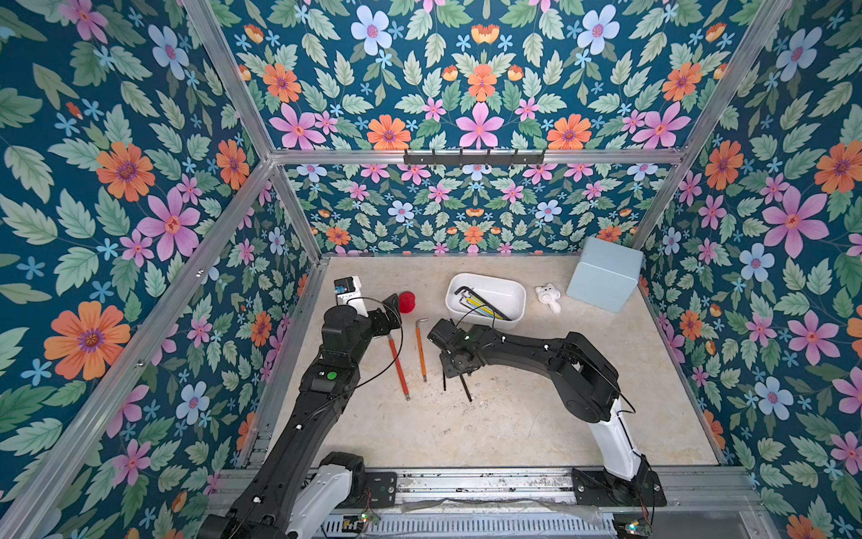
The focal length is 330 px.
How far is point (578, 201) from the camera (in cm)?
109.6
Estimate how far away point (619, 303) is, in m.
1.038
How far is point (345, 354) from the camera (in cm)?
57.2
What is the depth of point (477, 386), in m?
0.913
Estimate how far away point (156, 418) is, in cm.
62.5
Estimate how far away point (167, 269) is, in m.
0.648
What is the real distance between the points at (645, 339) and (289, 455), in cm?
98.2
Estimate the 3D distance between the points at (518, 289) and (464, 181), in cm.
38.4
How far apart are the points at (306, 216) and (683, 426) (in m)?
1.284
